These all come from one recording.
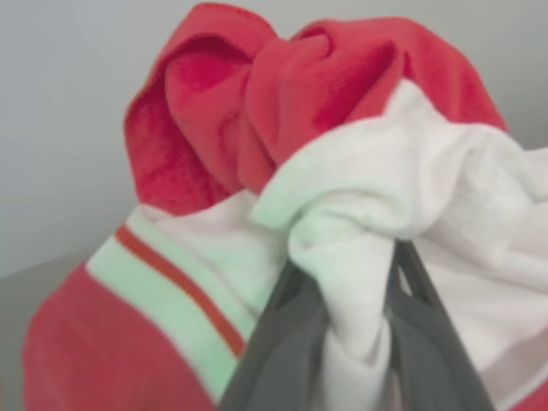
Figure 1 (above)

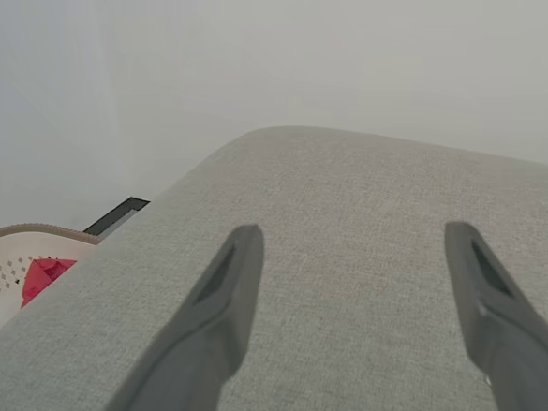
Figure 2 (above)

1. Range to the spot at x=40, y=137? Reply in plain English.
The depth of the spot at x=40, y=137 is 81.2 centimetres.
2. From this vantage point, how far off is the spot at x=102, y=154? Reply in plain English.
The picture puts the spot at x=102, y=154 at a depth of 94.6 centimetres.
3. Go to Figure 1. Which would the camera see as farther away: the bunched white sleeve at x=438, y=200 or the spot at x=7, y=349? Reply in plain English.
From the camera's viewpoint, the farther of the bunched white sleeve at x=438, y=200 and the spot at x=7, y=349 is the spot at x=7, y=349.
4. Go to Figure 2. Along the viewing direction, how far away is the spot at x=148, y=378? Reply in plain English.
The scene depth at the spot at x=148, y=378 is 7.1 centimetres.
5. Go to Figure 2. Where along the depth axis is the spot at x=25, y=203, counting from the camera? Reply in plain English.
The spot at x=25, y=203 has a depth from the camera of 81.9 centimetres.
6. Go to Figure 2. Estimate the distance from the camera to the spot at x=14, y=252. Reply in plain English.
The depth of the spot at x=14, y=252 is 77.9 centimetres.
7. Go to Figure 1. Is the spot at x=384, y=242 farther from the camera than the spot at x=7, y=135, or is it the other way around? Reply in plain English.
Of the spot at x=384, y=242 and the spot at x=7, y=135, the one with the larger depth is the spot at x=7, y=135.
